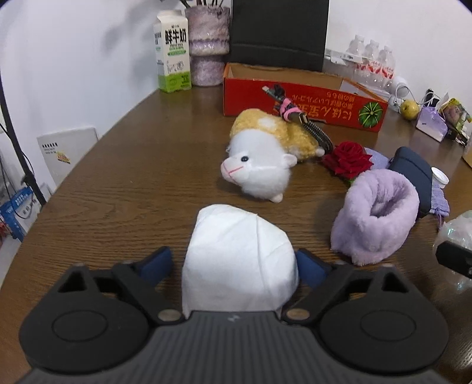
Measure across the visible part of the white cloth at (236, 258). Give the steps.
True span ≈ 7.7 cm
Opposite edges: (184, 262), (294, 254)
Apparent span = √((294 - 184)² + (262 - 254)²) = 110 px
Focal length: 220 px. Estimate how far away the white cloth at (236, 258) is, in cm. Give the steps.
Depth = focal length × true span / apparent span = 220 × 7.7 / 110 = 15.4 cm
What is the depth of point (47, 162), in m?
0.841
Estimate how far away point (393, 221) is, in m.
0.124
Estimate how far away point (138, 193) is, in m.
0.215
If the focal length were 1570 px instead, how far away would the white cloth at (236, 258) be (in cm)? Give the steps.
Depth = focal length × true span / apparent span = 1570 × 7.7 / 110 = 109.9 cm
